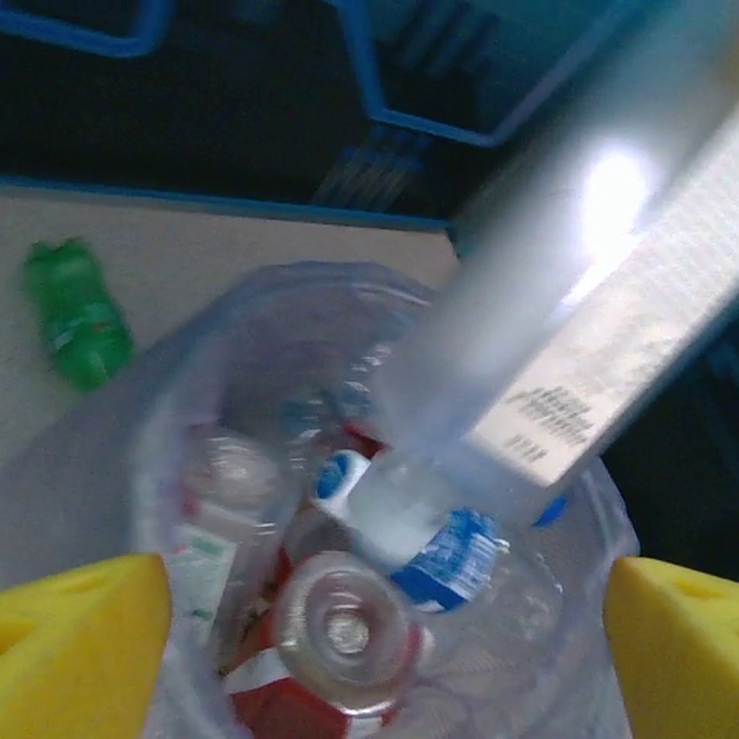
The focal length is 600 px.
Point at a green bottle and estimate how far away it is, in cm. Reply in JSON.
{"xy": [88, 339], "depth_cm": 45.9}
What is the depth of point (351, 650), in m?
0.243
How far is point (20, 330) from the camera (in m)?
0.489
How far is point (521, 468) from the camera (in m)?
0.164
